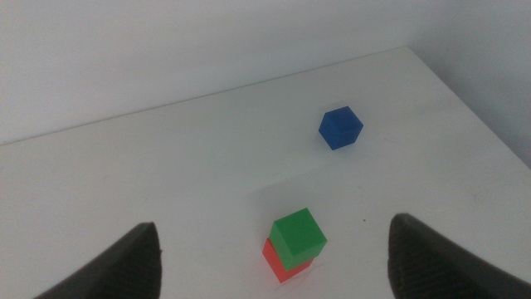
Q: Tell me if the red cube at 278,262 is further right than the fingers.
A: yes
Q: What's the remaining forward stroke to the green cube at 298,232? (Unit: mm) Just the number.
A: 295
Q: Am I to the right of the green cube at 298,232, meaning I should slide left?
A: no
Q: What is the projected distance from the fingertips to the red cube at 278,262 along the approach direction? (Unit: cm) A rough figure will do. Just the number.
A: 32
